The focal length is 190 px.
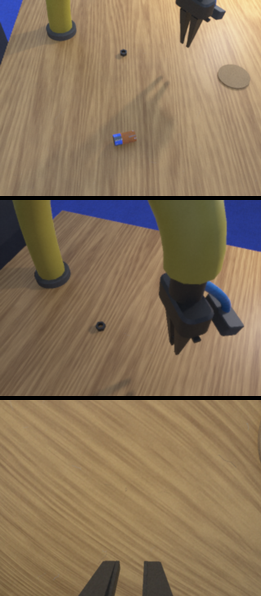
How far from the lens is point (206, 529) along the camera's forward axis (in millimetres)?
144

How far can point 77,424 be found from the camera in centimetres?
12.9

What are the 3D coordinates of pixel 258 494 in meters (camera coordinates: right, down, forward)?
(0.105, -0.003, 0.131)

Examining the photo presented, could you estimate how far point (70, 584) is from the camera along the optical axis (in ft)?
0.580

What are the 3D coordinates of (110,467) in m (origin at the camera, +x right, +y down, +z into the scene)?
(-0.015, -0.022, 0.136)

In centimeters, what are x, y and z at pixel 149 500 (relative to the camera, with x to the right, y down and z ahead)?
(1.4, 0.2, 14.1)

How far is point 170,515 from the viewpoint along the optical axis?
5.64 inches

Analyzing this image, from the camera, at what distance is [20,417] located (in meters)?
0.130

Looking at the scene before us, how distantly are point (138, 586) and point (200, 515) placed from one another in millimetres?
90

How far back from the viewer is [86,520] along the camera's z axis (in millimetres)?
151

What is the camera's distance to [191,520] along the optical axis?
0.143 m

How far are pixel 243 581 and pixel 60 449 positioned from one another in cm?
21.2

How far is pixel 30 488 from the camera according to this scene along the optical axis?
14.8cm

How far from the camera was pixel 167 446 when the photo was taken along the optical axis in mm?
128

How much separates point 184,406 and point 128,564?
0.445ft
